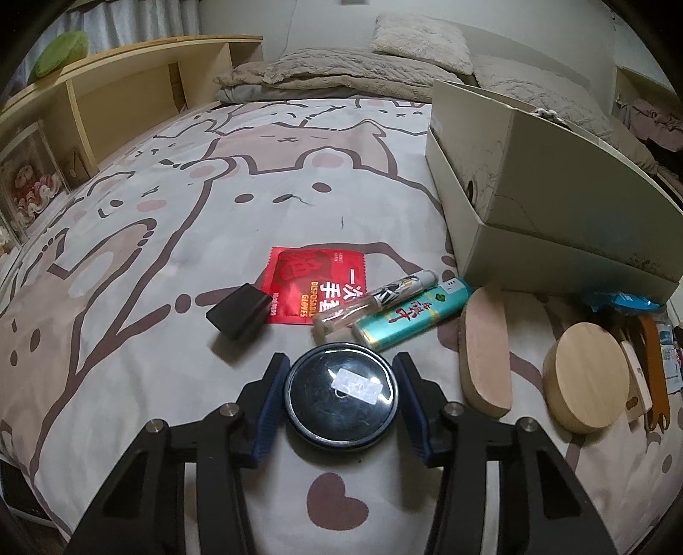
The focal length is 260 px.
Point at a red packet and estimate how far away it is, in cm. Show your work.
Position in the image: (307, 282)
Edges: (263, 284), (365, 289)
Size in pixels = sqrt((365 - 263)^2 + (289 - 284)^2) = 102 px
Physical size: about 6.3 cm
Depth = focal length * physical size / size in pixels = 260 * 6.3 / 102 = 16.1 cm
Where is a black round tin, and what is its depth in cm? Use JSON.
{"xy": [349, 417], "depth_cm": 9.4}
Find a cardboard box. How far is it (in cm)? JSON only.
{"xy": [532, 176], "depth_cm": 9.9}
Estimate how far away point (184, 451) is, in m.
0.06
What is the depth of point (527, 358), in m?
0.12
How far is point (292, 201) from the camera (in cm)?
23.3
